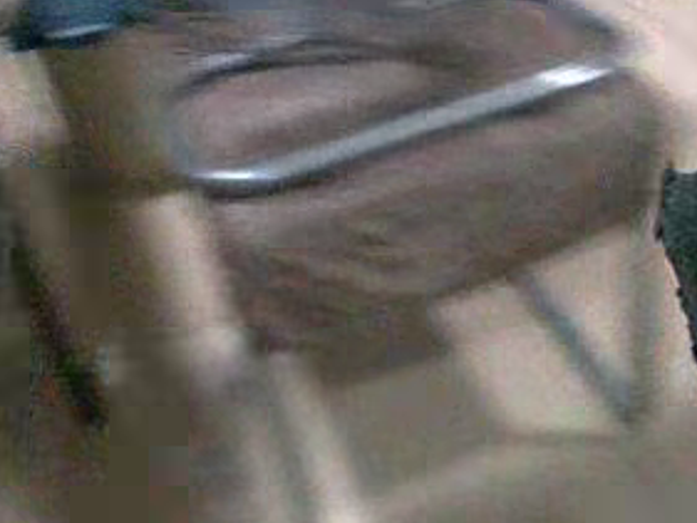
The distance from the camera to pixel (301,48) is 91.4 centimetres.
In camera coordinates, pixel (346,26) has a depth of 89.9 centimetres.
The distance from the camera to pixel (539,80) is 82.6 centimetres.
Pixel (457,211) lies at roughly 79.7 centimetres from the camera.
